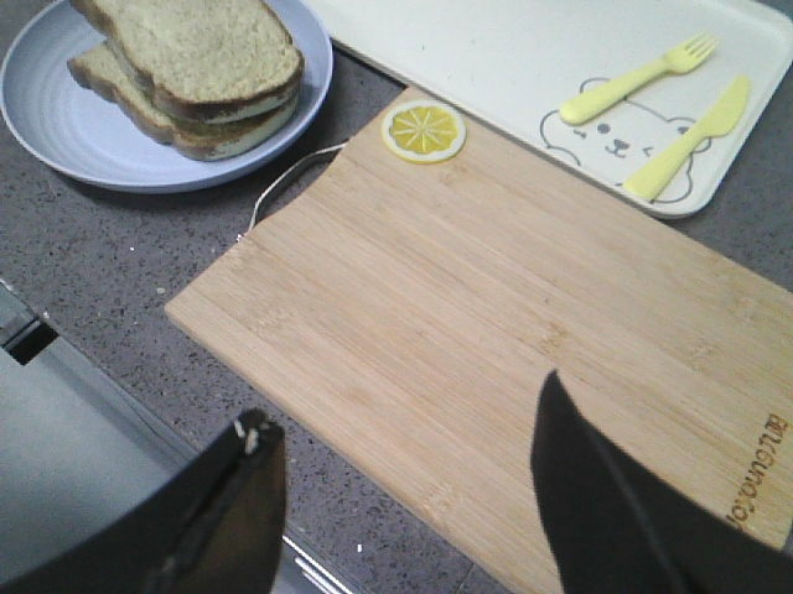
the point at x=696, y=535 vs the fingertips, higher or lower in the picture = lower
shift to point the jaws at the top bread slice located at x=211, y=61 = 0.12 meters left, 0.07 meters up
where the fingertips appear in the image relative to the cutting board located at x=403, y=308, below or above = below
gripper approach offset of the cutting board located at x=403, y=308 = 0.23 meters
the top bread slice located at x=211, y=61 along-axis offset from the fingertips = 0.32 meters
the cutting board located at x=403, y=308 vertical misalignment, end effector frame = 0.07 meters down
